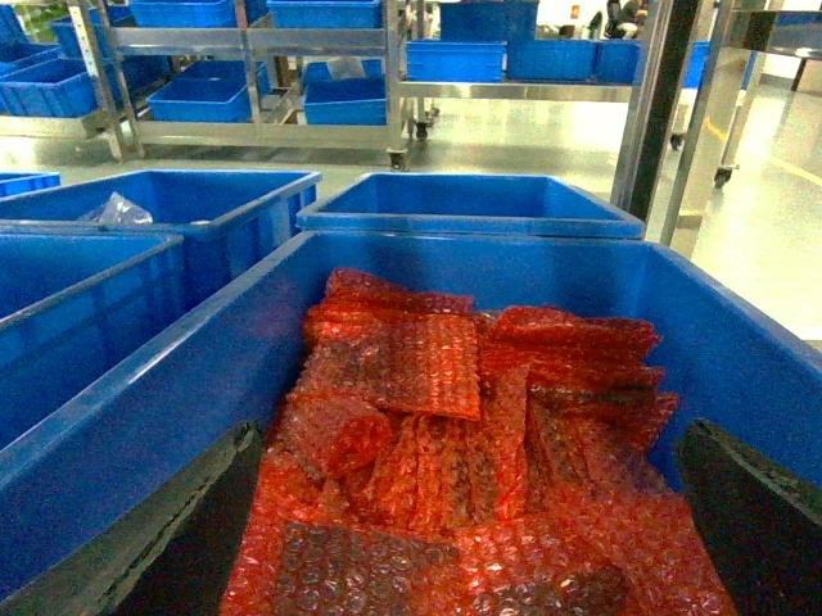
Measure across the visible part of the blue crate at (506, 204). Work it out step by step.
Real size ≈ 35.5 cm
Endpoints: (323, 200), (617, 208)
Size in pixels = sqrt((617 - 323)^2 + (208 - 200)^2) = 294 px
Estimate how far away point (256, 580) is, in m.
0.209
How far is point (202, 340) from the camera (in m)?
0.292
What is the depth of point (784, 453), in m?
0.269
